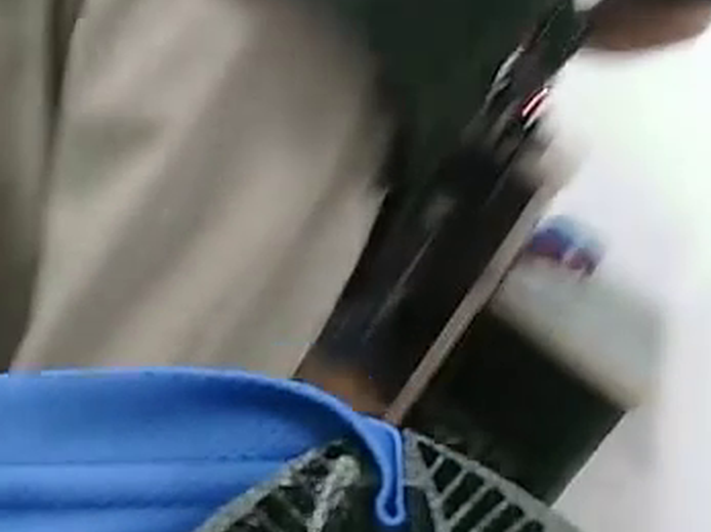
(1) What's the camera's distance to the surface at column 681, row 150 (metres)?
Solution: Roughly 1.585 metres.
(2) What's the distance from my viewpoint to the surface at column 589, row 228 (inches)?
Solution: 66.4 inches.
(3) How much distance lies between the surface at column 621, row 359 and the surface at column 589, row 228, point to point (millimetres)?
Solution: Somewhere around 411 millimetres.
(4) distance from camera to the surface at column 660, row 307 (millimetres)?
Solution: Looks like 1558 millimetres.
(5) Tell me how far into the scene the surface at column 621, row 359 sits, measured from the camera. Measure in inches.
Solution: 52.6 inches from the camera.
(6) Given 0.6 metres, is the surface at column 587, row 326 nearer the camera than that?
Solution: nope
